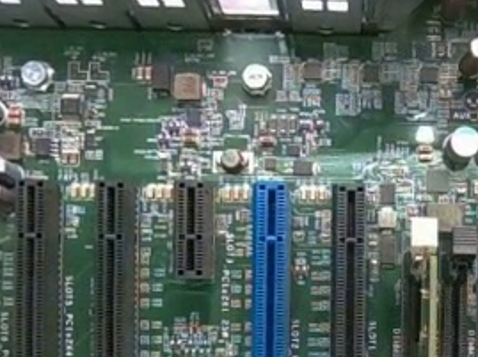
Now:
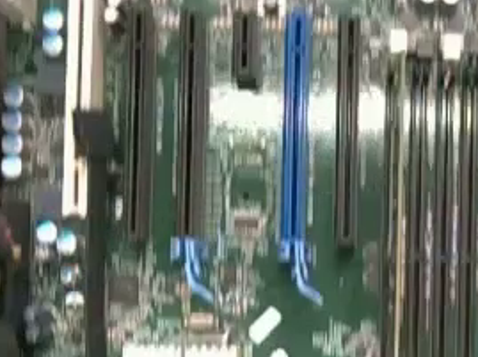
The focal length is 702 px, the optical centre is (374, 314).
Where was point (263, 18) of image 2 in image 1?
[221, 183]
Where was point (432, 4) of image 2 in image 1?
[471, 157]
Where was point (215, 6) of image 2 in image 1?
[150, 164]
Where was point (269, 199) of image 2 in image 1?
out of view
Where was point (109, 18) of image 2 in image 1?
out of view
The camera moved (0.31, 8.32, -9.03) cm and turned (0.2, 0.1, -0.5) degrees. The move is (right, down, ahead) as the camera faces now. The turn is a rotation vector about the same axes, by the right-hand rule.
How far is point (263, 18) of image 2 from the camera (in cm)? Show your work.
Same point in image 1: (221, 183)
Lens distortion: small
With the camera's turn undone = (221, 183) rotated by (-0.2, -0.1, 0.5) degrees = (221, 184)
Parallax in y = 184 - 18 = 166 px
Pixels from centre = 184 - 314 = -130 px
Depth = (focal length * move down - pixels from centre * move ahead) / parallax = (702 * 8.32 - (-130) * (-9.03)) / 166 = (5840.64 - 1173.9) / 166 = 4666.74 / 166 = 28.1 cm
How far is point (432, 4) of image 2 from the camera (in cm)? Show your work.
Same point in image 1: (471, 157)
Lens distortion: small
With the camera's turn undone = (471, 157) rotated by (-0.2, -0.1, 0.5) degrees = (471, 160)
Parallax in y = 160 - 4 = 156 px
Pixels from centre = 160 - 314 = -154 px
Depth = (focal length * move down - pixels from centre * move ahead) / parallax = (702 * 8.32 - (-154) * (-9.03)) / 156 = (5840.64 - 1390.62) / 156 = 4450.02 / 156 = 28.5 cm
